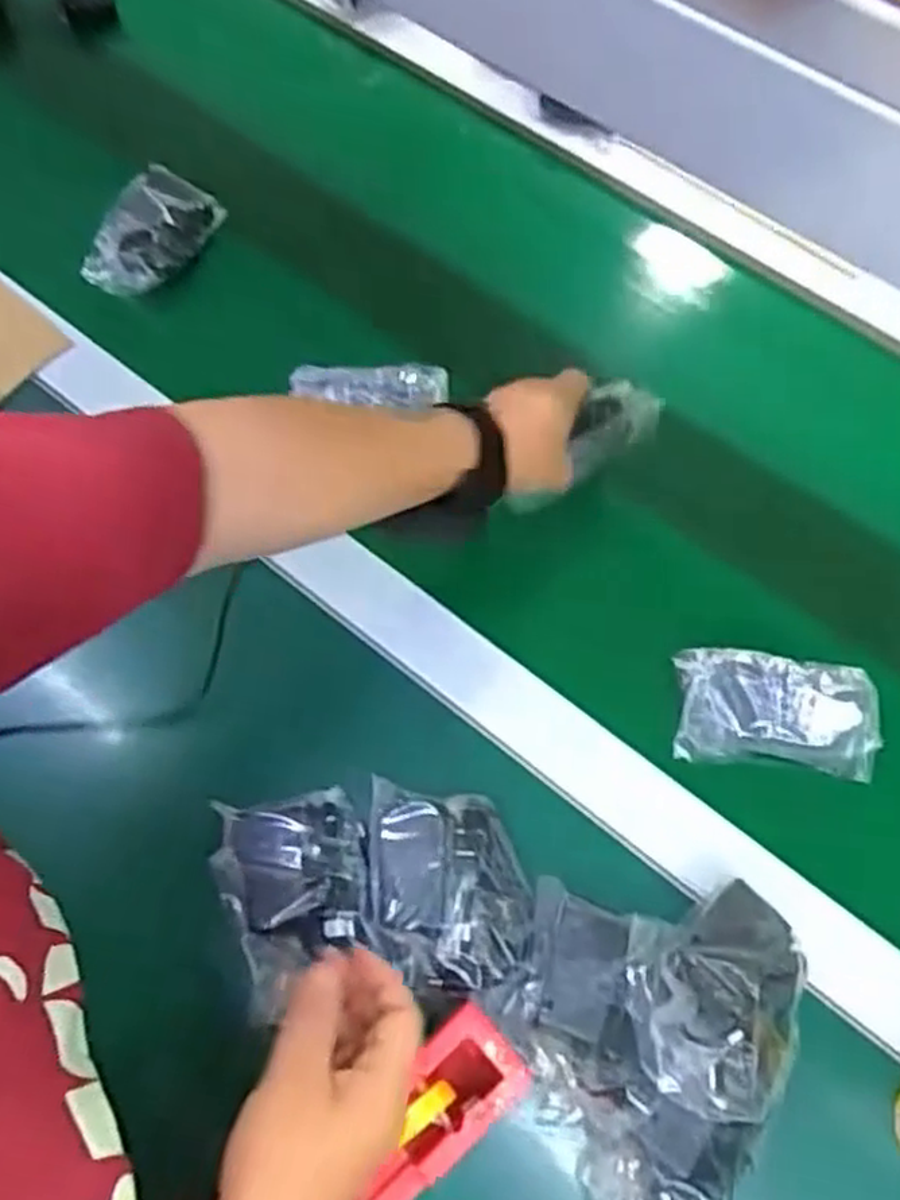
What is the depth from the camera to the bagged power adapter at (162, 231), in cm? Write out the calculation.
Edge pixels: (187, 180), (110, 296)
True size across the view ~ 11.4 cm
Size in pixels = sqrt((187 - 110)**2 + (296 - 180)**2) = 139 px
Focal length ~ 930 px
Distance = focal length * true size / size in pixels = 930 * 11.4 / 139 = 76.3 cm
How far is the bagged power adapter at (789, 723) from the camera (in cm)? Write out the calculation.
Edge pixels: (680, 702), (880, 727)
True size across the view ~ 13.1 cm
Size in pixels = sqrt((880 - 680)**2 + (727 - 702)**2) = 202 px
Distance = focal length * true size / size in pixels = 930 * 13.1 / 202 = 60.3 cm
